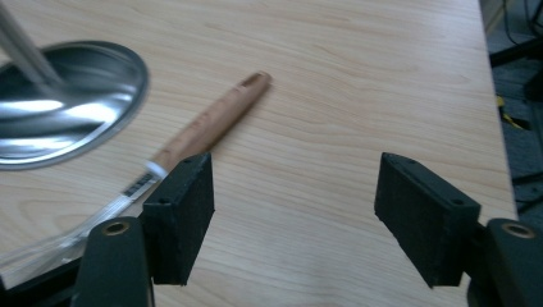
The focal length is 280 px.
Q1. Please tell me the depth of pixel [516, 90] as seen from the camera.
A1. about 45.2 inches

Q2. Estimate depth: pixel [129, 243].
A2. about 2.4 inches

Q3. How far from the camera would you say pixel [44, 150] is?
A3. about 7.6 inches

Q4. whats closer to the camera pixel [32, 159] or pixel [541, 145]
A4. pixel [32, 159]

